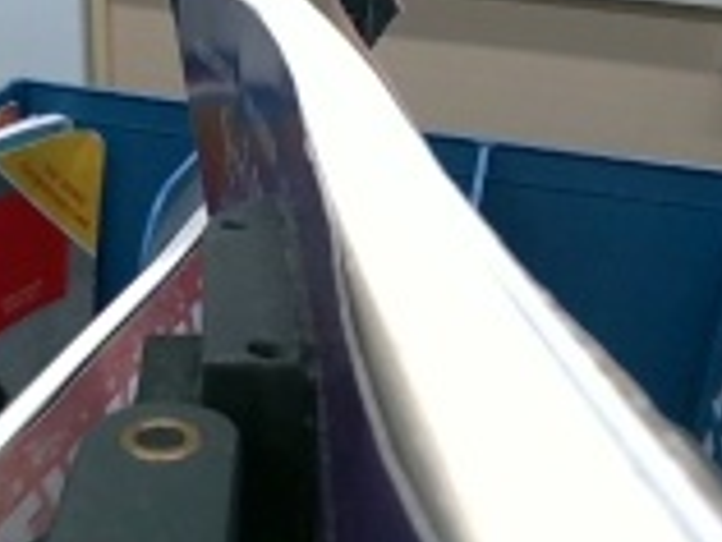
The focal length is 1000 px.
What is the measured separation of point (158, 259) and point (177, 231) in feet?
0.056

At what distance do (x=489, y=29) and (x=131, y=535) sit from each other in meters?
1.396

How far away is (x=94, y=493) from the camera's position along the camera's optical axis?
0.222 ft

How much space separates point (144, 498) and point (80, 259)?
30.1cm

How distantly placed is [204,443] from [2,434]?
140 mm

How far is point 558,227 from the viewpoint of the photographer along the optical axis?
330 millimetres

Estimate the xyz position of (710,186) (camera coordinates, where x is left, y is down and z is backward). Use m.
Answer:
(-0.105, -0.027, -0.318)

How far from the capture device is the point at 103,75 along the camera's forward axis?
1548 mm

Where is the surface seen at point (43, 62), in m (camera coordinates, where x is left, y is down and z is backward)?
(0.507, -0.334, -1.534)

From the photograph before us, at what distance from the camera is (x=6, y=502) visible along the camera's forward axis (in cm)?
19.5

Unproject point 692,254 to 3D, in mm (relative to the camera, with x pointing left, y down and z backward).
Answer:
(-102, -6, -328)

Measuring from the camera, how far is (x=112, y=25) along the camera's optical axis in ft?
4.941

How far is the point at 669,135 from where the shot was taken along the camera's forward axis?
142.8cm

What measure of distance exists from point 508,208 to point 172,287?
0.122 m

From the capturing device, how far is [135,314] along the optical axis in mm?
242

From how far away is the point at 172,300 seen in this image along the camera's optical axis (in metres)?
0.259

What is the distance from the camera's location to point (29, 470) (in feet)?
0.661
